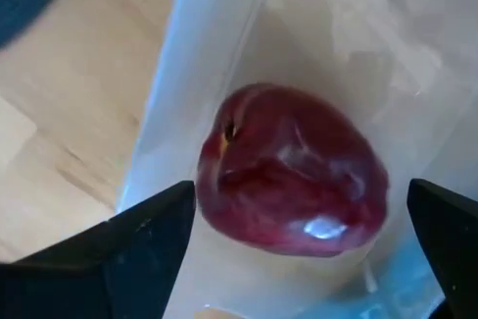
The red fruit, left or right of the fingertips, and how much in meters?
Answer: It comes to 0.003 meters to the left.
